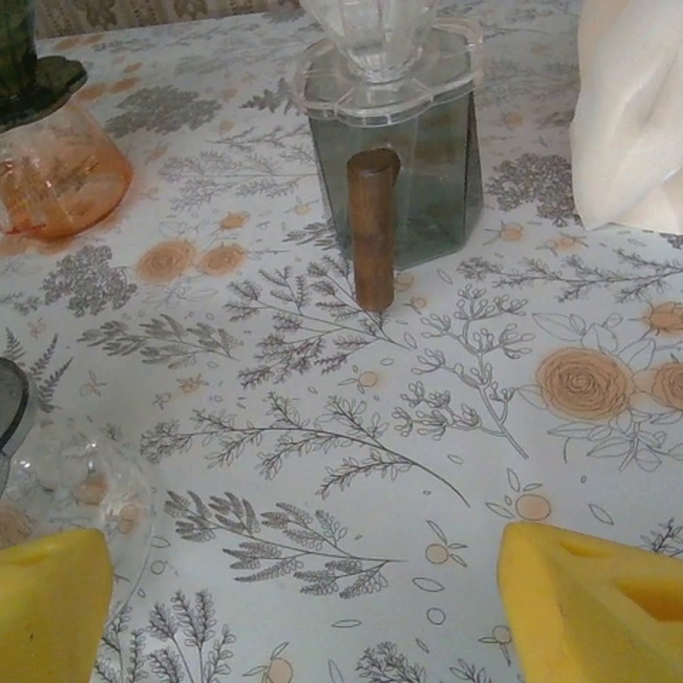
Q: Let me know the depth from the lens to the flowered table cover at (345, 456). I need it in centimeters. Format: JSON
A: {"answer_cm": 25.3}
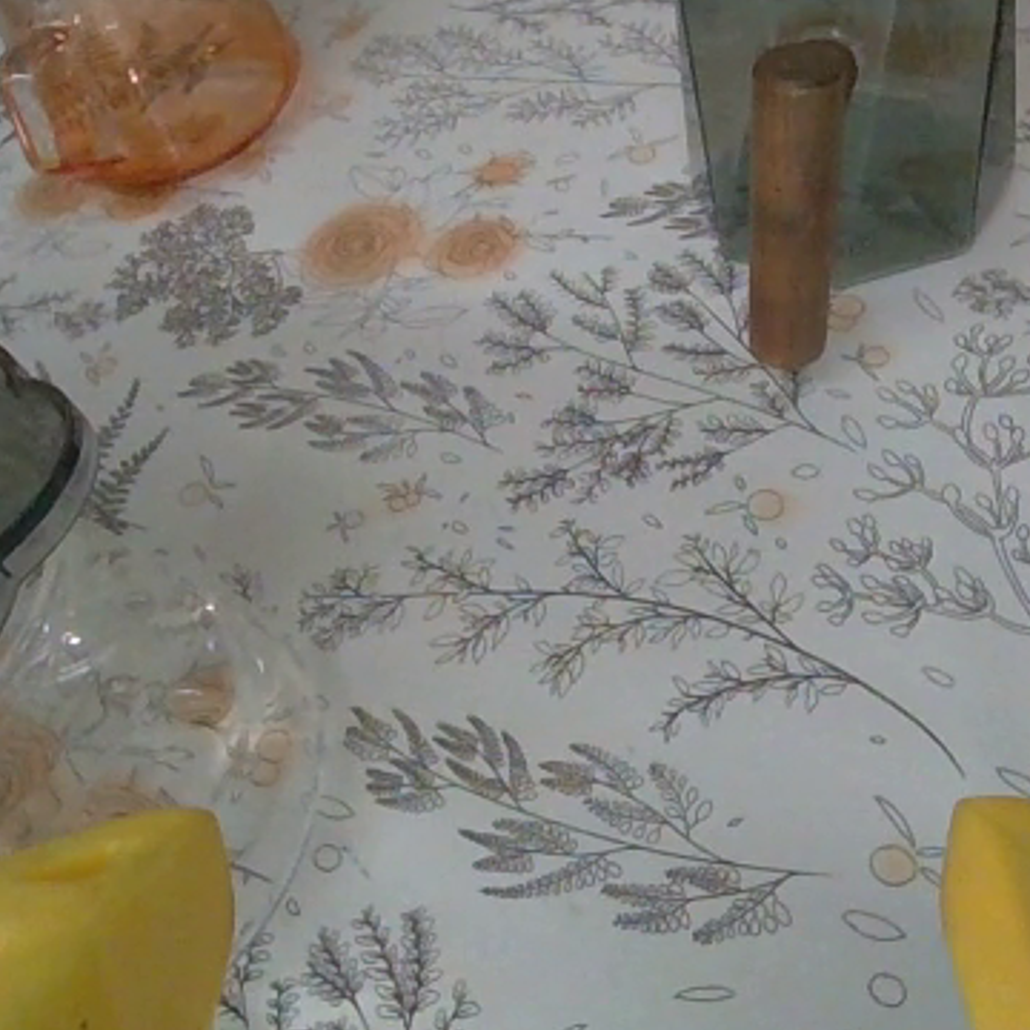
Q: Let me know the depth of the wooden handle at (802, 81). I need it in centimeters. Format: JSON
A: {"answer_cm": 22.6}
